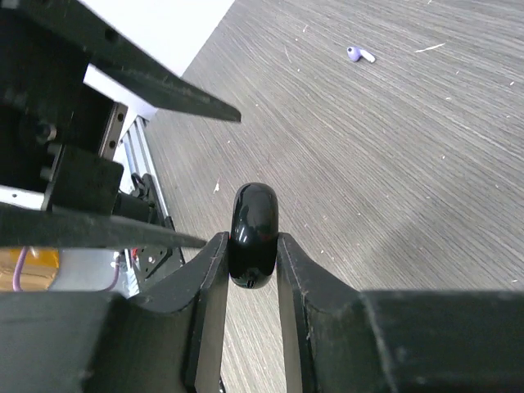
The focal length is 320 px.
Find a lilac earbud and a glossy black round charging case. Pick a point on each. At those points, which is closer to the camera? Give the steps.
Lilac earbud: pixel (357, 55), depth ~ 34.1 cm
Glossy black round charging case: pixel (253, 233), depth ~ 13.0 cm
Depths: 13.0 < 34.1
Answer: glossy black round charging case
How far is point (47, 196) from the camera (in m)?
0.18
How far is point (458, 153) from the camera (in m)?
0.25
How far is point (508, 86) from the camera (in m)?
0.24
